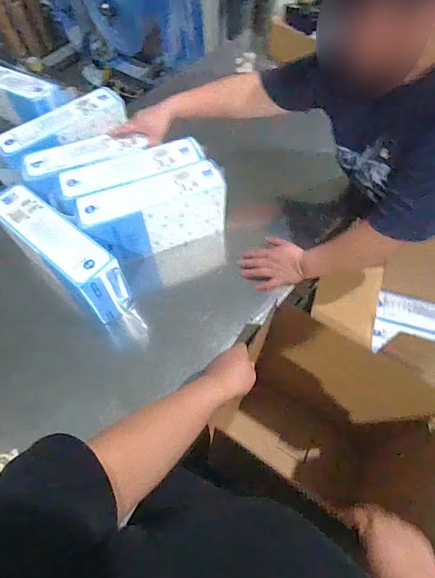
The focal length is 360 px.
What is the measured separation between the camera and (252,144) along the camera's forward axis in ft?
3.295

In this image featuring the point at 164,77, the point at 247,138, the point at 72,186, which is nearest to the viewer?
the point at 72,186

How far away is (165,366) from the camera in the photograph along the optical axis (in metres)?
0.738

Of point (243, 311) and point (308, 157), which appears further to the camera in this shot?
point (308, 157)

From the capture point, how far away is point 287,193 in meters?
1.025

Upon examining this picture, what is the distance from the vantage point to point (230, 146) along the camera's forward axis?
1019 mm

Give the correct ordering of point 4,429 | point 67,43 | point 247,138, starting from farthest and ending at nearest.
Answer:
point 67,43 → point 247,138 → point 4,429

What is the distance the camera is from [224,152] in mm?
1030

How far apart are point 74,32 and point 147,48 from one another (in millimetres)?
535

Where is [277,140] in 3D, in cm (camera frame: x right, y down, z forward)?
(16.7, -41.3, 97.8)

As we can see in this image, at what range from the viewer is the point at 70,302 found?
0.850m

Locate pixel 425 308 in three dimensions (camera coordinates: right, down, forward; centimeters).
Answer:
(54.0, 4.9, 94.5)

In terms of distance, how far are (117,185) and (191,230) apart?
197 mm

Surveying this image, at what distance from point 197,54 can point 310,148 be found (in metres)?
1.091

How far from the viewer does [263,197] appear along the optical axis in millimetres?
1057

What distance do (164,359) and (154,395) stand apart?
7.4 cm

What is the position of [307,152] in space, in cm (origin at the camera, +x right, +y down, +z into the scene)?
(24.3, -37.2, 96.0)

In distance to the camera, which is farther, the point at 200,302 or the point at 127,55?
the point at 127,55

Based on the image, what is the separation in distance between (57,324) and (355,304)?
2.218 ft

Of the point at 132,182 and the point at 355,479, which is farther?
the point at 355,479

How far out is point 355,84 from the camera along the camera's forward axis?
64.1 centimetres

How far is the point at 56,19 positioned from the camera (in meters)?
2.121

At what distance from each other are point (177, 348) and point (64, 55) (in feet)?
7.545
